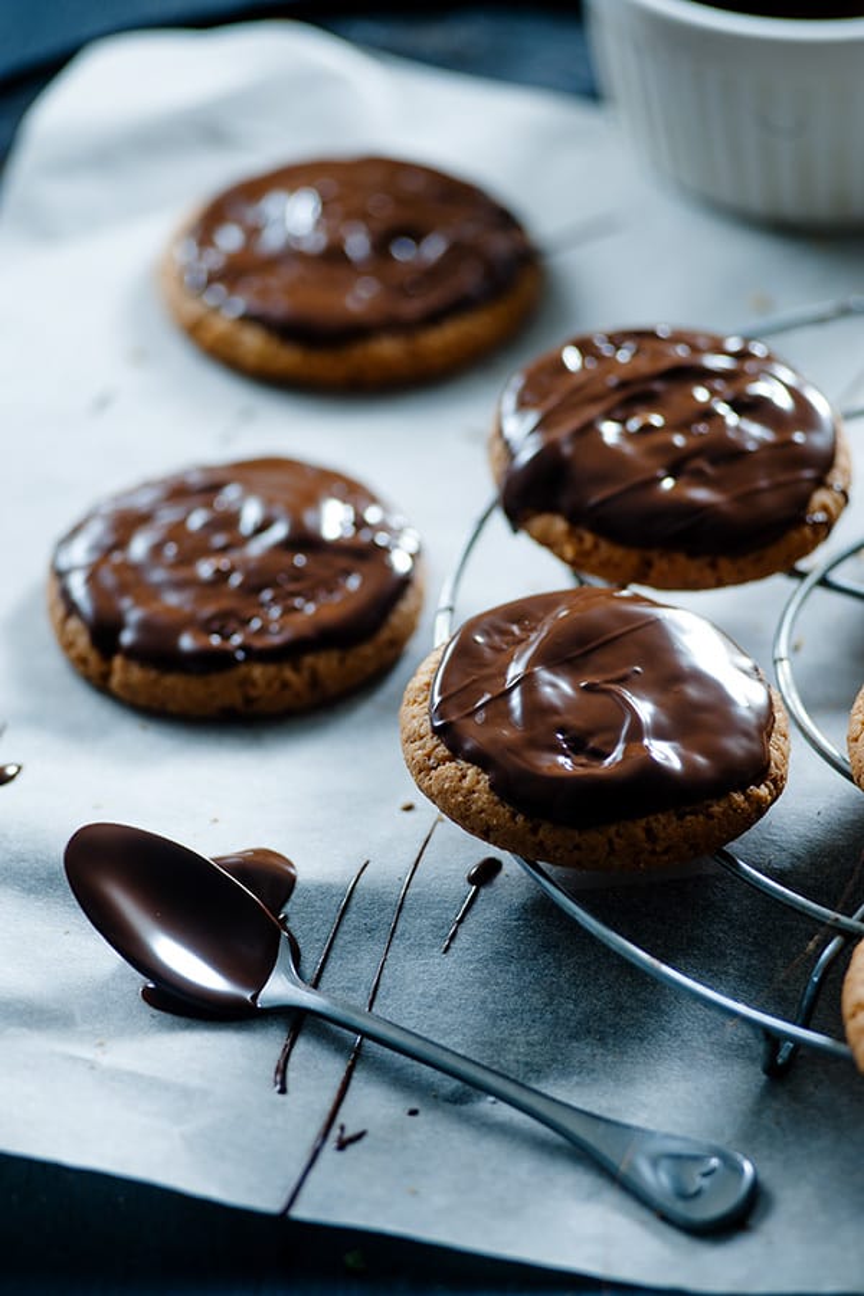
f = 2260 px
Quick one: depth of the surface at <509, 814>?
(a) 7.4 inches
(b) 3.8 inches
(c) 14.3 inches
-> c
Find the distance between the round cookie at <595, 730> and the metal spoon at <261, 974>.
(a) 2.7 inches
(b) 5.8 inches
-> a
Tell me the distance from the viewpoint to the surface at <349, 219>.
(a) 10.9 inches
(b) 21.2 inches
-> b
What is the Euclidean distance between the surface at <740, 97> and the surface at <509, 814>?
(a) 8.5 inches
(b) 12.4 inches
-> a
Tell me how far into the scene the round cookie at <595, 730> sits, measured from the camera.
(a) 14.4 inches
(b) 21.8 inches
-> a
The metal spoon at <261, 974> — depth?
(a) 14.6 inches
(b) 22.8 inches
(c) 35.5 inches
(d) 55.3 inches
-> a
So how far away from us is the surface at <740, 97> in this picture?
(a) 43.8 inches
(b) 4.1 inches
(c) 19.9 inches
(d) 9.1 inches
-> c
